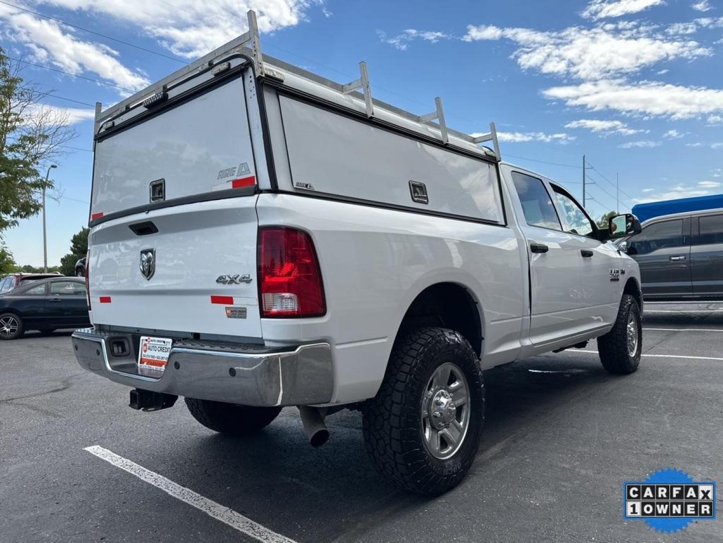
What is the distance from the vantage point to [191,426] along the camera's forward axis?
441 centimetres

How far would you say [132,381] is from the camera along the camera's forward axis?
293 centimetres

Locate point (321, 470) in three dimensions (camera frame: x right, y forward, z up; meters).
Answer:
(-0.25, 3.38, -1.26)

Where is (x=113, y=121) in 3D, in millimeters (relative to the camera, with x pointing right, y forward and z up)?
(-1589, 3424, 958)

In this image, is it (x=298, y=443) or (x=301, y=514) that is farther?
(x=298, y=443)

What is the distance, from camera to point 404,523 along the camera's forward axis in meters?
2.63

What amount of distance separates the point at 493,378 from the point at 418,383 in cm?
338

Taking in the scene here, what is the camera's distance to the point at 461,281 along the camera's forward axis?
3.21 m

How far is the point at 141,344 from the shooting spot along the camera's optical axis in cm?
302

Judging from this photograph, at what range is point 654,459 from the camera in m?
3.31

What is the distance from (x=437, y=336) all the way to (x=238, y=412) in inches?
72.5

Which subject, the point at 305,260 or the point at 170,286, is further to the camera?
the point at 170,286

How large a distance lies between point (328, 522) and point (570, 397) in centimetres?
302

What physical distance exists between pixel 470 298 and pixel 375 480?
1252 millimetres

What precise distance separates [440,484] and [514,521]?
0.41 m

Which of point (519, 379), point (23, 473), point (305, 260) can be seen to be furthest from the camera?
point (519, 379)

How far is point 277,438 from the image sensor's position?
404cm

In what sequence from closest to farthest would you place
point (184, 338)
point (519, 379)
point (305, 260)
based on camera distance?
point (305, 260) < point (184, 338) < point (519, 379)

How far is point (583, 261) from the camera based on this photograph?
4.76 meters

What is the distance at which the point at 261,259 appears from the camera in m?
2.33

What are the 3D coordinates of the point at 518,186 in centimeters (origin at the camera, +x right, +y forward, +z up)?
(126, 428, 68)

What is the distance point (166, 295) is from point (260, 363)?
916mm

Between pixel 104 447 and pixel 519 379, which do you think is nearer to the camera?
pixel 104 447
